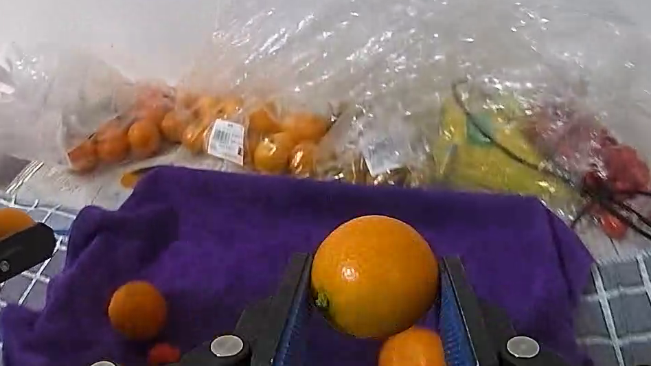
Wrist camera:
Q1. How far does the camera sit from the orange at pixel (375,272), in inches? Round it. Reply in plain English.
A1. Along the camera's viewing axis, the orange at pixel (375,272) is 4 inches out.

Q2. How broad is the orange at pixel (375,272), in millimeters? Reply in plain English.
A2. The width across the orange at pixel (375,272) works out to 33 millimeters.

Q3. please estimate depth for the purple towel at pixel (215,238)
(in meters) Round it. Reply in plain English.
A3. The range from the camera to the purple towel at pixel (215,238) is 0.32 meters.

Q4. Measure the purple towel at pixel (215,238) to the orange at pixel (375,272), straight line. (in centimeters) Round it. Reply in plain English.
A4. A straight line from the purple towel at pixel (215,238) to the orange at pixel (375,272) would be 26 centimeters long.

